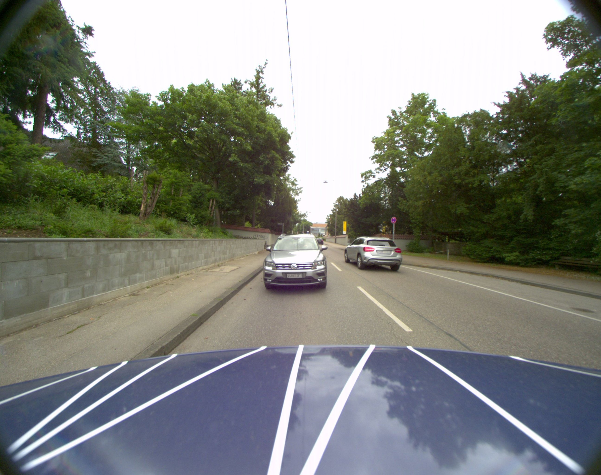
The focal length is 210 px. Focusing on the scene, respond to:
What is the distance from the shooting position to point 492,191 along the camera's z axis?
12.5 metres

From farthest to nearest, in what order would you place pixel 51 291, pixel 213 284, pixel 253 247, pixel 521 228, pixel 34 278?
pixel 253 247 → pixel 521 228 → pixel 213 284 → pixel 51 291 → pixel 34 278

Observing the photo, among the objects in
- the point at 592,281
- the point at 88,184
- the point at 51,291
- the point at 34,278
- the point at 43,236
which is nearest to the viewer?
the point at 34,278

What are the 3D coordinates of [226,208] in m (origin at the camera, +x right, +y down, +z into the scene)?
(-6.74, -2.83, 18.90)

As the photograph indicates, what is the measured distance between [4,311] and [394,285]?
8156mm

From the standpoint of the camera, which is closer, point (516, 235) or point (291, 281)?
point (291, 281)

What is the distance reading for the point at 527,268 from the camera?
37.6ft

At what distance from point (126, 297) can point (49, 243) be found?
1.96 m

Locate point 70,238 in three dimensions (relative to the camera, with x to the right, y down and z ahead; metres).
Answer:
(-5.16, -0.03, 4.70)

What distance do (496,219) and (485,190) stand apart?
1.84m

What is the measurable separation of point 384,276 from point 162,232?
8.94 meters

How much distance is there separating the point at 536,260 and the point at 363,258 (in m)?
10.1

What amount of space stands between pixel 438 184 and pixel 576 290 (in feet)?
25.8

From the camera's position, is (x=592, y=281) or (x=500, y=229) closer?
(x=592, y=281)

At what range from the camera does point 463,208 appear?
42.7ft

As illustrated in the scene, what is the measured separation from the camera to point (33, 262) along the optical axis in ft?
10.0

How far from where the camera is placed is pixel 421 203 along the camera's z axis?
13648mm

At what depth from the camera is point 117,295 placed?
14.6 feet

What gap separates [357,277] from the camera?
8268mm

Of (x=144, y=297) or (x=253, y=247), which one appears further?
(x=253, y=247)

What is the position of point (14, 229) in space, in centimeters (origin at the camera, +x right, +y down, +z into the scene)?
(-582, -20, 428)

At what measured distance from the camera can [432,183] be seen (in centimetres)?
1302

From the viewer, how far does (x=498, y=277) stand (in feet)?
29.5
